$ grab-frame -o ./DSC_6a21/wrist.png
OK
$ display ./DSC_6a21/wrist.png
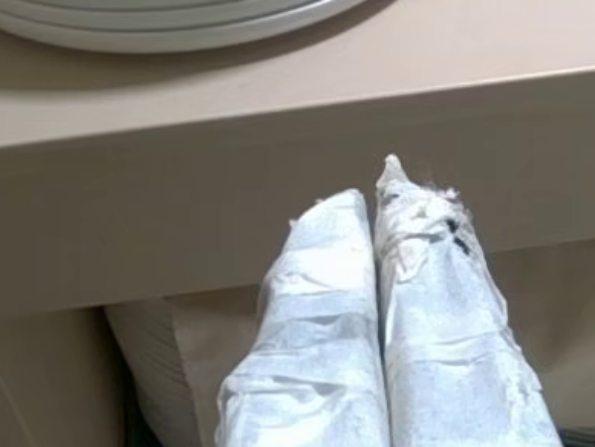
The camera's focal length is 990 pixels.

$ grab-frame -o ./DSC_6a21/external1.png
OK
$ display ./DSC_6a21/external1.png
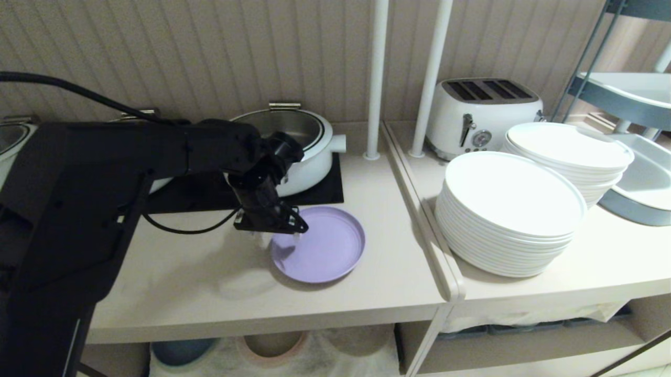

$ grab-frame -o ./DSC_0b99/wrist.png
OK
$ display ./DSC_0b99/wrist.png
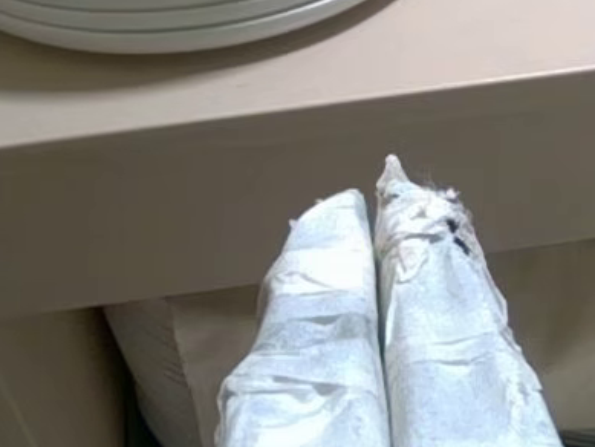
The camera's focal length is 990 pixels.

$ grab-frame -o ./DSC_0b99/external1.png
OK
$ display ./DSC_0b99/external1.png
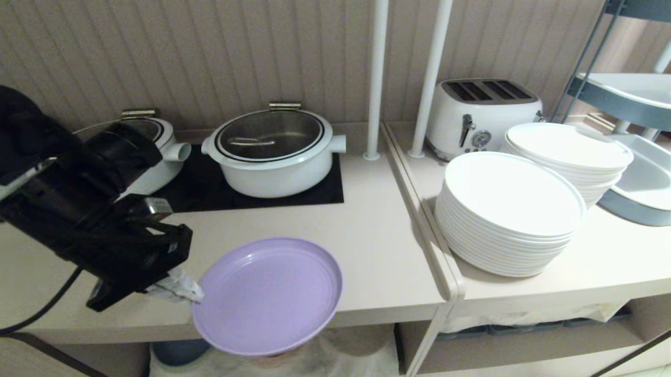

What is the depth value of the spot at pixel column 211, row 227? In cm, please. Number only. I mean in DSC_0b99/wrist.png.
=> 38.1
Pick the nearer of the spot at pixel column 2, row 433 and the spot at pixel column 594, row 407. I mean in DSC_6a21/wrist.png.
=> spot at pixel column 2, row 433
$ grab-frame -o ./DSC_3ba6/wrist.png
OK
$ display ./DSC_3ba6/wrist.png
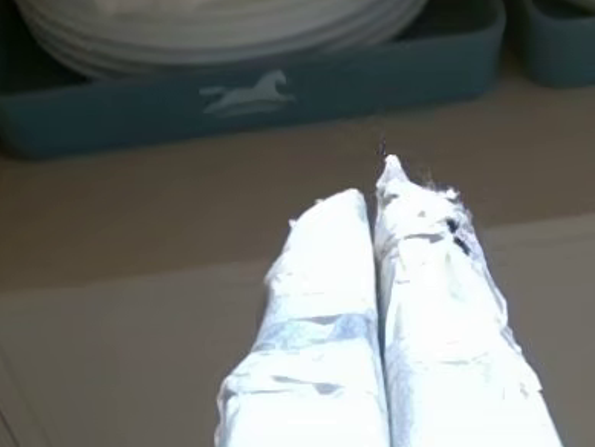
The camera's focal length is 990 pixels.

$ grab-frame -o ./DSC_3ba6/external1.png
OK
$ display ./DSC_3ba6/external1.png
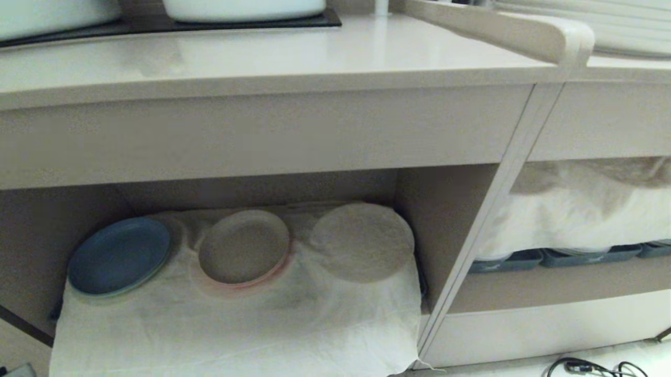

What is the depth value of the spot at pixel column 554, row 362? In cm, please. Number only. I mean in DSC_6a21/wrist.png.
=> 61.3
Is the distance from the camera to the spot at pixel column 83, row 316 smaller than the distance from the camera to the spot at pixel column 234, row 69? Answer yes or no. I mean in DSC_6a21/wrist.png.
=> no
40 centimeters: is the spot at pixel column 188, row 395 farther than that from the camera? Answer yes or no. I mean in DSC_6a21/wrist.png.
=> yes
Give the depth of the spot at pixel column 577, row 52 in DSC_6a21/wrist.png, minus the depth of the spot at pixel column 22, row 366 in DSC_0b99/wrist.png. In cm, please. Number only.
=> -13.9
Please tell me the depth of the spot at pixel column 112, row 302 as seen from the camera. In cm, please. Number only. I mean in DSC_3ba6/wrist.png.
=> 43.1
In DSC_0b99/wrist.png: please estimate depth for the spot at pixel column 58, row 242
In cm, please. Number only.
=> 38.1
